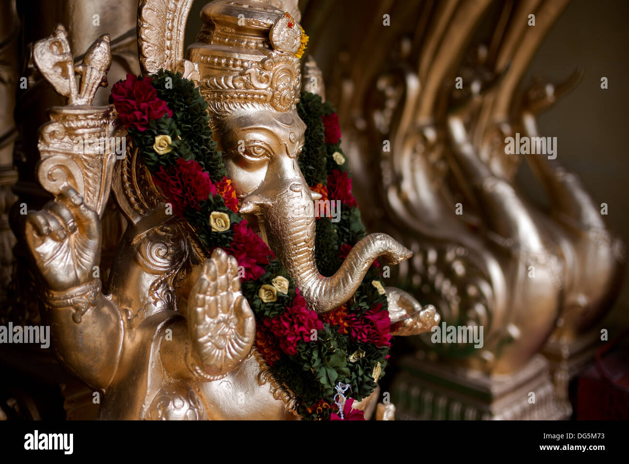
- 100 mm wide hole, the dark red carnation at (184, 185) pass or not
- yes
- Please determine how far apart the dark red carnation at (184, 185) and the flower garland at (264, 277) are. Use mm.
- ~120 mm
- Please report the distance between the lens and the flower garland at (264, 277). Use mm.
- ~891 mm
